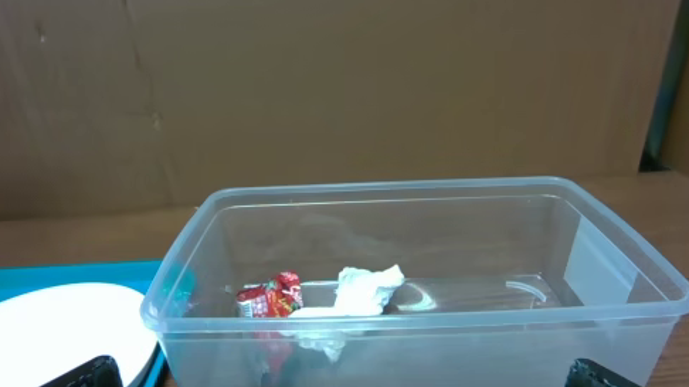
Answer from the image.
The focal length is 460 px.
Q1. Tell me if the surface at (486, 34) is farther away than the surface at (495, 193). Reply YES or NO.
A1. YES.

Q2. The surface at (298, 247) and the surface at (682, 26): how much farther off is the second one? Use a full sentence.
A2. The front-to-back separation from the surface at (298, 247) back to the surface at (682, 26) is 150 mm.

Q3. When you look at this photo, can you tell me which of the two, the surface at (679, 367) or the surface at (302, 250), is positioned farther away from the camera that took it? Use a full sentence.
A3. Out of the surface at (679, 367) and the surface at (302, 250), the one further from the camera is the surface at (302, 250).

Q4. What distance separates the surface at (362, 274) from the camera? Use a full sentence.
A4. By my estimate, the surface at (362, 274) is 383 mm from the camera.

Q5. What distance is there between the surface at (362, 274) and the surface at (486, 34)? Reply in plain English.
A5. Straight-line distance, the surface at (362, 274) to the surface at (486, 34): 337 mm.

